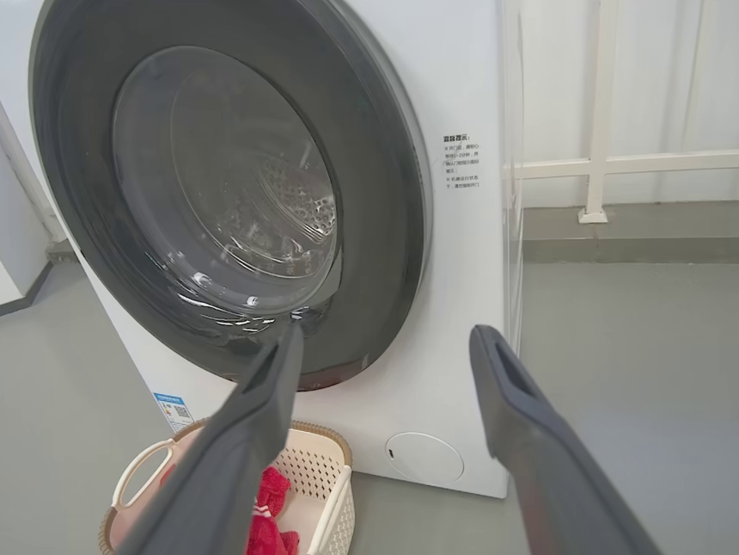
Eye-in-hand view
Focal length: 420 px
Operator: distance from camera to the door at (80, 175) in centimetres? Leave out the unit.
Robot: 48.1
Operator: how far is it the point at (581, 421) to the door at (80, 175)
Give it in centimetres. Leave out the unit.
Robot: 76.0
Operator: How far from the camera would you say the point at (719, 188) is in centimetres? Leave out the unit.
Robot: 101.1
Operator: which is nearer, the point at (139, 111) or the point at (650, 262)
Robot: point at (139, 111)
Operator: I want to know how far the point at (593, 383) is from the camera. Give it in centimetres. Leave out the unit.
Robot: 71.7
